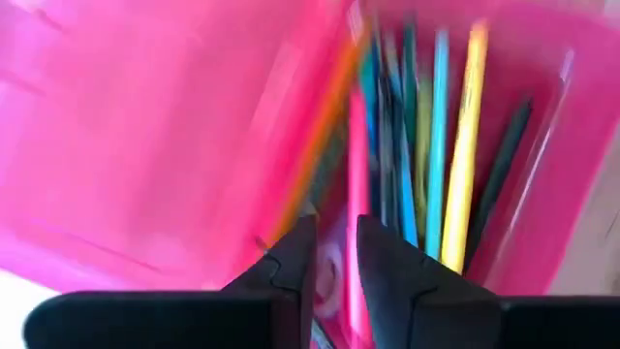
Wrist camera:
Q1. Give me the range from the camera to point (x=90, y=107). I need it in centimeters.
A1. 20.6 centimeters

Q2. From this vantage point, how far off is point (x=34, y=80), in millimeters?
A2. 212 millimeters

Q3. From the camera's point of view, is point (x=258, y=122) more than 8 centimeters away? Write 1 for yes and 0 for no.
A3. 1

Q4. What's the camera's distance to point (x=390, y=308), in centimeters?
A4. 7.9 centimeters

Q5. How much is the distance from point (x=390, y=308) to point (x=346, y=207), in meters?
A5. 0.095 meters

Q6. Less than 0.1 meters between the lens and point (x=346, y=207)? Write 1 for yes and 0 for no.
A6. 0

